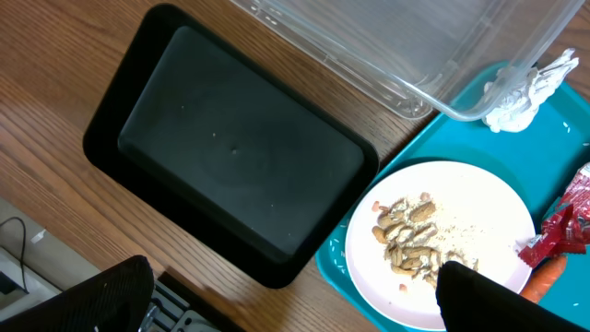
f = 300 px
1. In a sideways sweep starting at the far left edge of the camera view, does the gripper line up with the carrot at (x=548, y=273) after or before its current spot?
after
2. If the gripper's shell got scuffed by the carrot, which side, right or left in the camera's view, would the scuff most likely be on?
right
